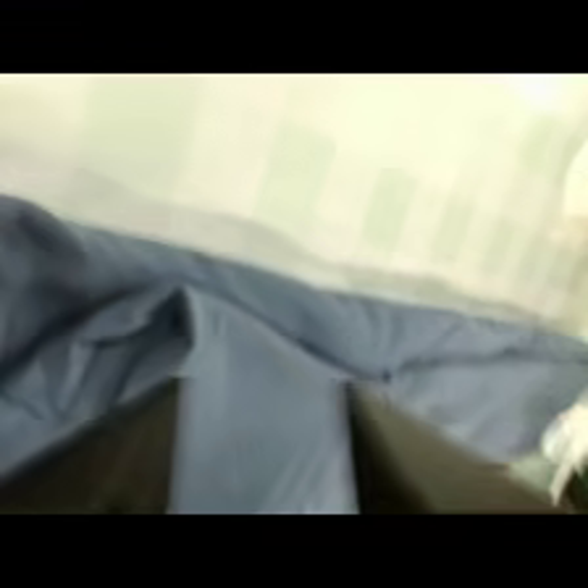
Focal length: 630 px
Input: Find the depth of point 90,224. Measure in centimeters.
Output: Depth: 19.2 cm.
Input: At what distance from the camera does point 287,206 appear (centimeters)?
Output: 25.5 cm, roughly.
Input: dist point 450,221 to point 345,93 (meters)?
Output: Roughly 0.138 m in a straight line.
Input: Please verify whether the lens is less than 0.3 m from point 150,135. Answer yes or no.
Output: Yes.
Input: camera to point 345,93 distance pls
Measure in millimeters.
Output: It's about 252 mm away.
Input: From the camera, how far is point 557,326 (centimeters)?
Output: The depth is 59.4 cm.
